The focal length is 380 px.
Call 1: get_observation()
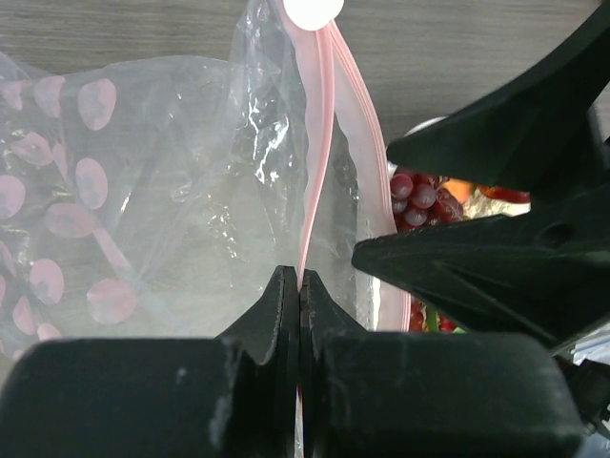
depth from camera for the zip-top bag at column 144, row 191 About 34.7 cm
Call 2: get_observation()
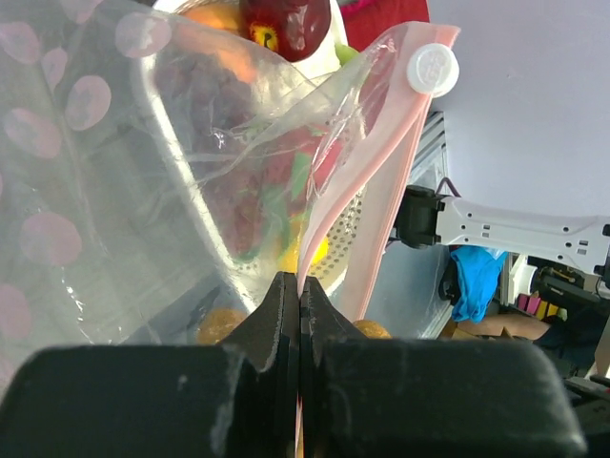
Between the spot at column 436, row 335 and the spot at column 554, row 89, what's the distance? About 65.9 cm
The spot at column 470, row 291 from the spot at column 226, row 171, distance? About 77.4 cm
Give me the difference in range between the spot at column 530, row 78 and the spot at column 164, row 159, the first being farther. About 30.6 cm
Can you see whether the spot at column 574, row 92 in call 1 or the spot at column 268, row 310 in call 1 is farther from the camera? The spot at column 574, row 92 in call 1
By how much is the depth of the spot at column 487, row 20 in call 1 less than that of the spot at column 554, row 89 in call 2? 21.5 cm
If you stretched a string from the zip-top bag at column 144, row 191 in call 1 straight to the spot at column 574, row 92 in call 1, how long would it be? About 32.6 cm
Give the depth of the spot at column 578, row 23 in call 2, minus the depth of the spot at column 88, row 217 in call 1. 23.4 cm
